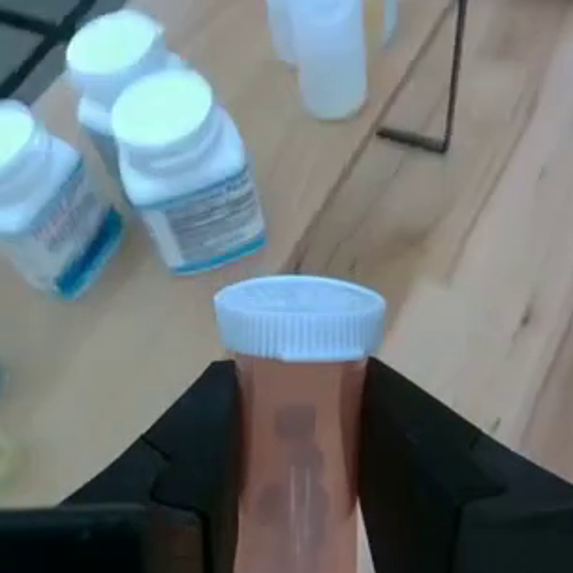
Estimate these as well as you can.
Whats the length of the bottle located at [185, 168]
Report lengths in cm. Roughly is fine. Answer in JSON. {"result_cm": 9}
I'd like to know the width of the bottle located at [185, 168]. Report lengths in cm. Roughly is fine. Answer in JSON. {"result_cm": 5}
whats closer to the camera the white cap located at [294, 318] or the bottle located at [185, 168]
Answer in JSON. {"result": "white cap"}
